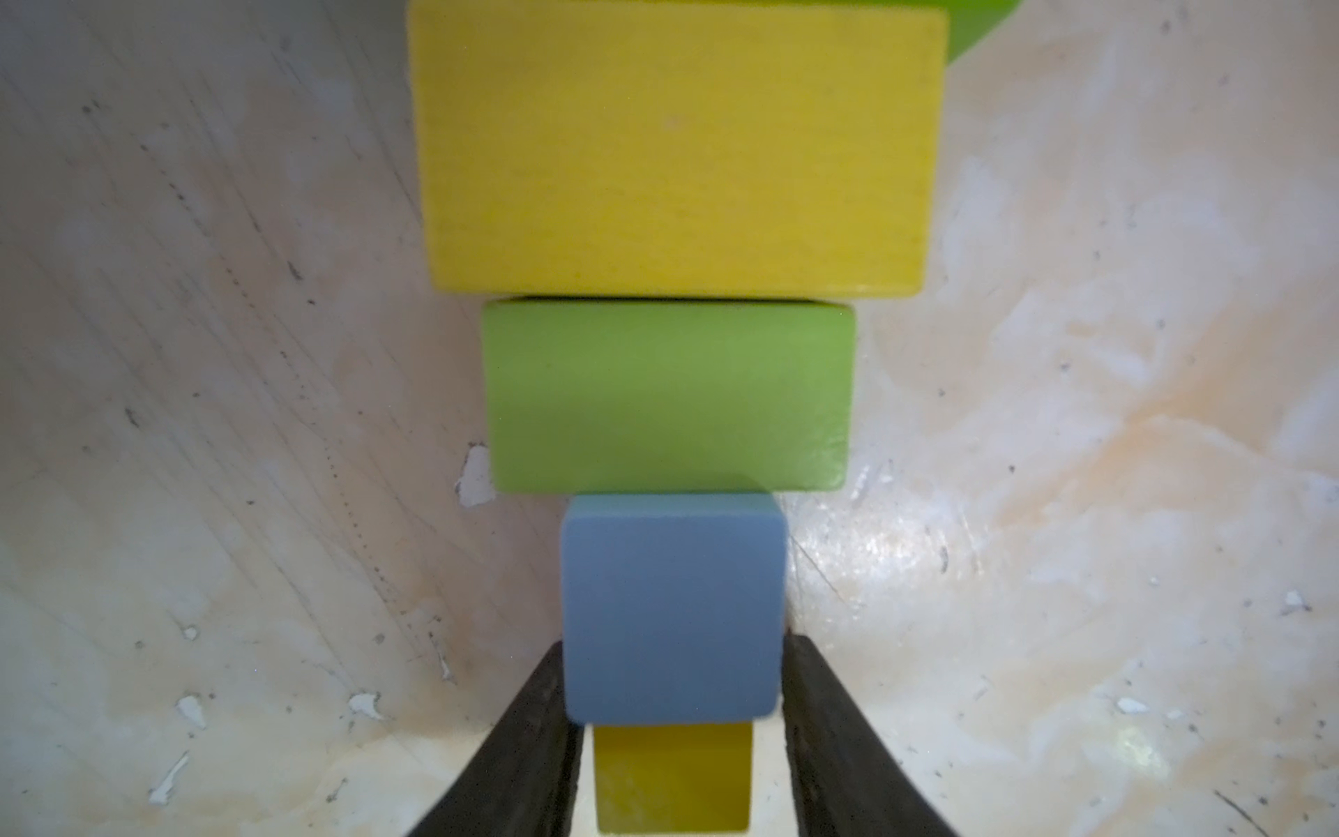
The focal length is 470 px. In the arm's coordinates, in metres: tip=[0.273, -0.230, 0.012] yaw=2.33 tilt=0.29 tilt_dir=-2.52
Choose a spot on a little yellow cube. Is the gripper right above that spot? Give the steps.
Little yellow cube: at (675, 775)
Spot straight below the gripper: (674, 665)
Offset right in the picture ≈ -0.001 m
Offset up in the picture ≈ -0.002 m
Picture right, in the arm's axes = (cos(yaw), sin(yaw)) = (cos(2.33), sin(2.33)) = (-0.688, 0.725)
Picture up, in the arm's axes = (-sin(yaw), cos(yaw)) = (-0.725, -0.688)
Move = offset right × picture right + offset up × picture up = -0.001 × (-0.688, 0.725) + (-0.002) × (-0.725, -0.688) = (0.002, 0.001) m
New position = tip + move = (0.273, -0.230) + (0.002, 0.001) = (0.275, -0.229) m
Length of the move = √(0.002² + 0.001²) = 0.002 m
Lined up (within 0.02 m)? 0.002 < 0.02, so yes
